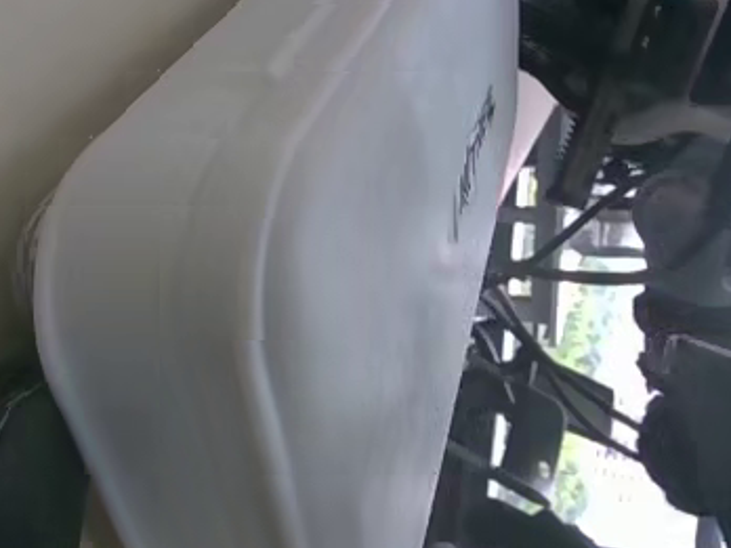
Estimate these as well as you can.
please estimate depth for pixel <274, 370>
2.7 inches
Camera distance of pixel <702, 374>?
3.9 inches
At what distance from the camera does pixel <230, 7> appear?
4.9 inches
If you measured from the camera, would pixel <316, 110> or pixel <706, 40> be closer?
pixel <316, 110>
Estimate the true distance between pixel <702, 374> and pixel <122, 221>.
2.7 inches
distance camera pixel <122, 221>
2.7 inches
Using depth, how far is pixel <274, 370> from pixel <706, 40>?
10.4 inches
